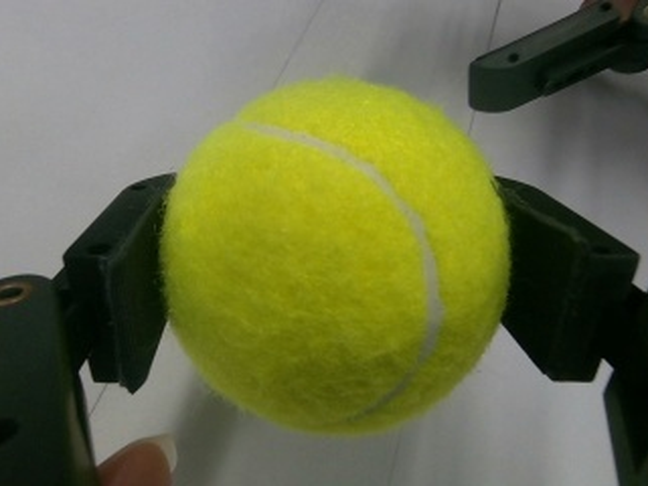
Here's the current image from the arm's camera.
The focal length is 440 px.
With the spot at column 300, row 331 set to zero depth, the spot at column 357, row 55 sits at 156 mm.
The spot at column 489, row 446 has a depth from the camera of 152 mm.
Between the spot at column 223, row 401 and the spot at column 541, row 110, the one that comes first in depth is the spot at column 223, row 401.
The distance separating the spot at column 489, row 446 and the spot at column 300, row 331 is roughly 118 mm.
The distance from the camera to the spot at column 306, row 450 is 136 mm.
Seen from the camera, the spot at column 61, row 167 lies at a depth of 155 mm.
